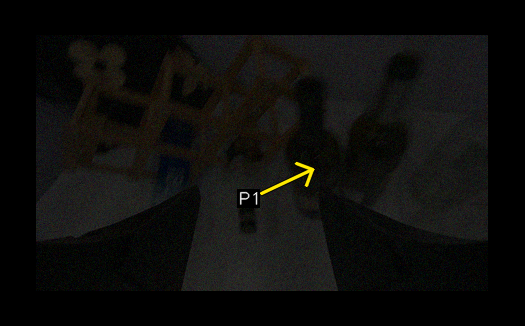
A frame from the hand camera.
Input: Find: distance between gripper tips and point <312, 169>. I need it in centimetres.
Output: roughly 14.0 centimeters
